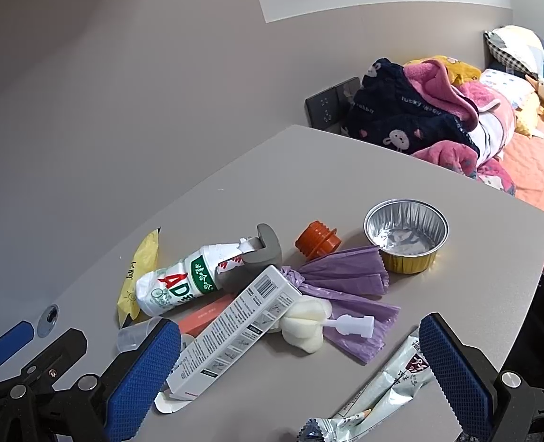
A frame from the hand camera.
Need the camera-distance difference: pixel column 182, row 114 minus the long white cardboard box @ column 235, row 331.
0.219m.
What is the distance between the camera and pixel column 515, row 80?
0.937m.
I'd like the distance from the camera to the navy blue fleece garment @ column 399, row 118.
0.501m.
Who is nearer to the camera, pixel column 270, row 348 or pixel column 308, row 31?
Pixel column 270, row 348.
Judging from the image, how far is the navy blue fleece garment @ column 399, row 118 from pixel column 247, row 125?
0.291m.
